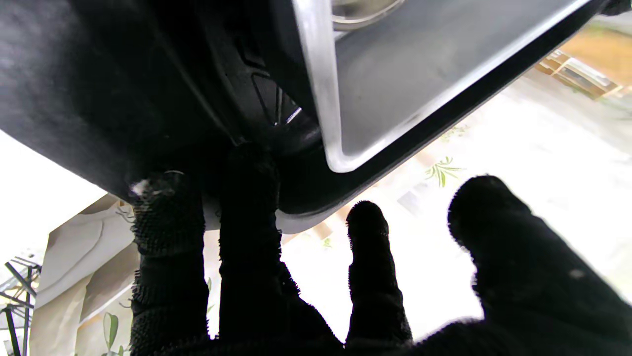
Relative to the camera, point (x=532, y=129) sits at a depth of 0.576 m.
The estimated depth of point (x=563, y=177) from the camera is 0.511 m.
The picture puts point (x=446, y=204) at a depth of 0.520 m.
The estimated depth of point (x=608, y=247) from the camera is 0.437 m.
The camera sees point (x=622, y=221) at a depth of 0.451 m.
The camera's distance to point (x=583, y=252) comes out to 0.441 m.
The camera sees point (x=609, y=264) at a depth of 0.426 m.
